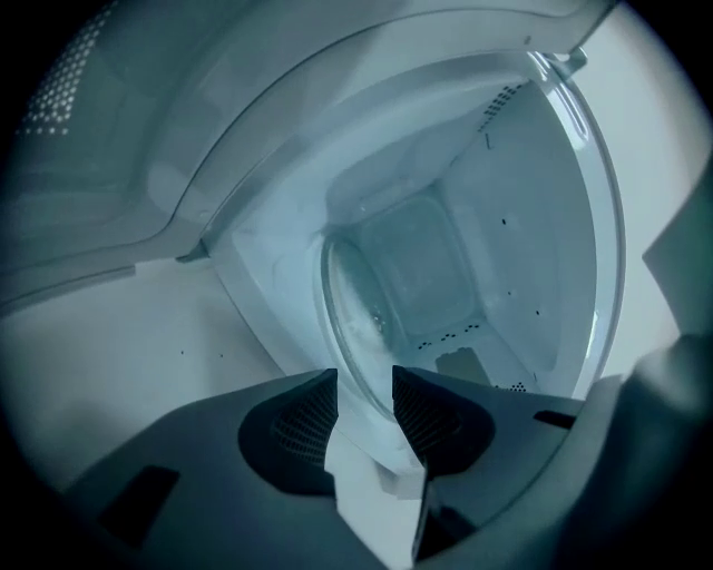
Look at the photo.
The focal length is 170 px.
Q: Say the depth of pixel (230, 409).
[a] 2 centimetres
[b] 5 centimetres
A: [b] 5 centimetres
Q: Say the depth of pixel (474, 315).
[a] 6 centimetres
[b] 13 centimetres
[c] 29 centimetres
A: [c] 29 centimetres
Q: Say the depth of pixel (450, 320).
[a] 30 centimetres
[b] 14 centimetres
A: [a] 30 centimetres
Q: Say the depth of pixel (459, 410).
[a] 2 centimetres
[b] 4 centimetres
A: [b] 4 centimetres
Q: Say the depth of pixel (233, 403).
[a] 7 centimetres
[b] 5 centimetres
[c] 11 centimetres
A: [b] 5 centimetres
